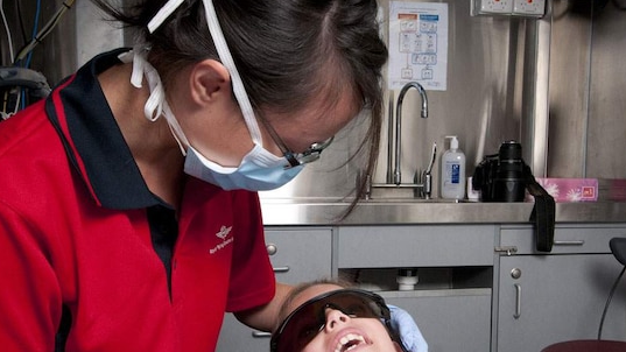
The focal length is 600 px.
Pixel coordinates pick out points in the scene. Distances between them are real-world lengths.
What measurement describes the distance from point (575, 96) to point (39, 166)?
8.40 feet

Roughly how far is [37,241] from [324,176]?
1.98m

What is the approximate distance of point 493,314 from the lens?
7.22ft

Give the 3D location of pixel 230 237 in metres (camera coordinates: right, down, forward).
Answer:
(-0.16, 0.12, 1.14)

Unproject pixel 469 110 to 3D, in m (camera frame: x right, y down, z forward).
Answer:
(0.74, -0.31, 2.79)

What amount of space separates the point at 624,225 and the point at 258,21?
6.60ft

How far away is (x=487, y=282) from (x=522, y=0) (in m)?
1.32

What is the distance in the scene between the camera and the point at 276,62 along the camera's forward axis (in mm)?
814

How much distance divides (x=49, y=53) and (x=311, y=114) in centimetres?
207

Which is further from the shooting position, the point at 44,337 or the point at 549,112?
the point at 549,112

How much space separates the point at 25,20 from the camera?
2.53m

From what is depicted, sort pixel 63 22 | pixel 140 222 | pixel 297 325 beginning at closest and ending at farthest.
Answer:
pixel 140 222 < pixel 297 325 < pixel 63 22

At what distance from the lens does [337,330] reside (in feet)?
3.83

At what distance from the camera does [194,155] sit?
896 millimetres

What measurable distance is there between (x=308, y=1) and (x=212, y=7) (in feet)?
0.43

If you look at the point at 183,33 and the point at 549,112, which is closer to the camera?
the point at 183,33

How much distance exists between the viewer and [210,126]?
881 millimetres

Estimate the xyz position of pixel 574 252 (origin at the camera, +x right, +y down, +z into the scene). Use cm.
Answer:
(101, 30, 225)

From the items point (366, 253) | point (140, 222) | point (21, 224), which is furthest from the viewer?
point (366, 253)

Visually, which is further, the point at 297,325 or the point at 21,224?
the point at 297,325

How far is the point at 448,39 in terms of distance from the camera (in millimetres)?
2757

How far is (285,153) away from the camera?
3.01ft

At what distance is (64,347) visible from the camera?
89 cm
